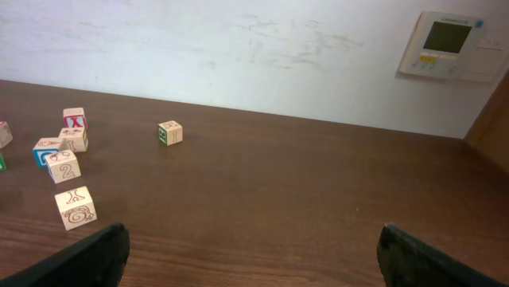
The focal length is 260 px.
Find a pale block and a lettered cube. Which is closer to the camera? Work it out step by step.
Pale block: at (64, 171), depth ~ 33.5 cm
Lettered cube: at (75, 203), depth ~ 27.3 cm
Compare the depths: 27.3 < 33.5
Answer: lettered cube
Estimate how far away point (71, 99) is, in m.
0.556
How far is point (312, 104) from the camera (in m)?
0.623
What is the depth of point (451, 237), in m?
0.347
